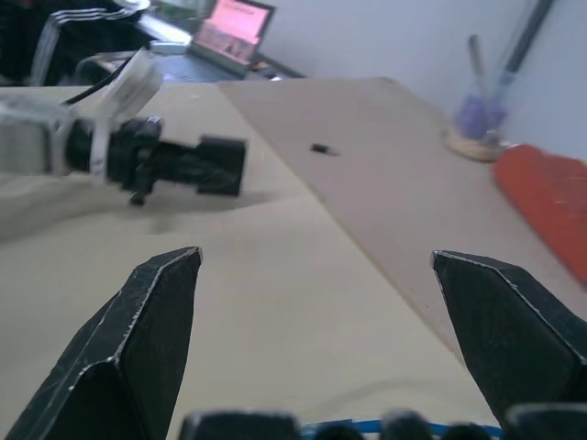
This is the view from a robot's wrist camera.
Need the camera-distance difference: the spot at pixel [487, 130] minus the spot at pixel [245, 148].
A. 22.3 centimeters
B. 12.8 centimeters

A.

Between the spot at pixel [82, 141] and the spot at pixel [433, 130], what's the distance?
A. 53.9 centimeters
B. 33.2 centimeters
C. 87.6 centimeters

A.

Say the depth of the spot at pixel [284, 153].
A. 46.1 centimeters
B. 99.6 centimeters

A.

